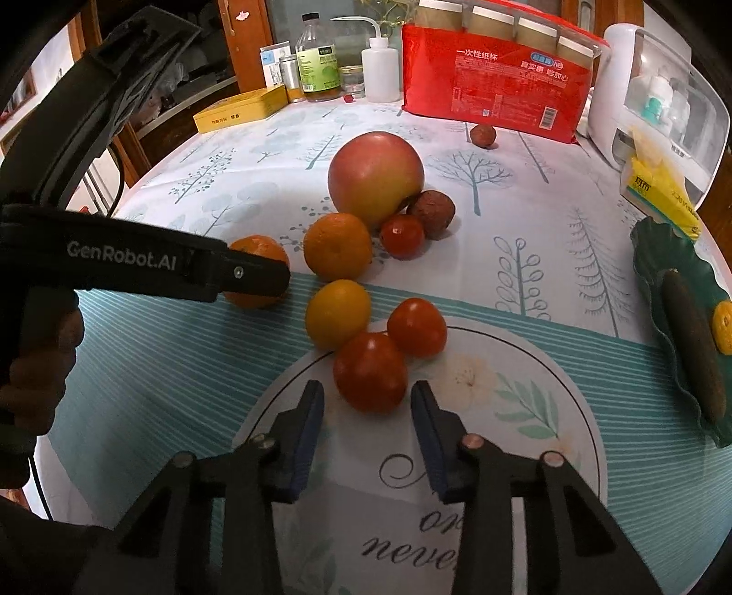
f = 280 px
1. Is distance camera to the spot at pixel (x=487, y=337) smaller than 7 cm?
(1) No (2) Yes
(1)
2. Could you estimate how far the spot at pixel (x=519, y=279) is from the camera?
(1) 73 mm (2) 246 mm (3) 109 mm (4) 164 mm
(4)
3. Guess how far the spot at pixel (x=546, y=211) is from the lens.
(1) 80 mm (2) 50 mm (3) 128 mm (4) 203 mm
(4)
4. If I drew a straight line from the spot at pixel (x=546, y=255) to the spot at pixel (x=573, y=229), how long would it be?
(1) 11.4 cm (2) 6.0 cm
(2)
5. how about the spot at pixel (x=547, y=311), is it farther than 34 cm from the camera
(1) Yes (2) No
(2)
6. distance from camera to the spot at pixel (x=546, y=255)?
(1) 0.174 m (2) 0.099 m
(1)
